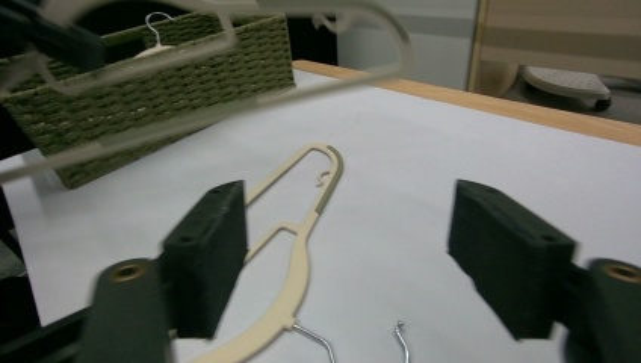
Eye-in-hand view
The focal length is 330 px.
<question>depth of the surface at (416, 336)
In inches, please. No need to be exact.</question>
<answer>about 8 in</answer>
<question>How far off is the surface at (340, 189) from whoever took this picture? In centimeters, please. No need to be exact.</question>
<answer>about 34 cm</answer>
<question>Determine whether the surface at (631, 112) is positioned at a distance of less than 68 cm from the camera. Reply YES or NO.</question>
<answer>NO</answer>
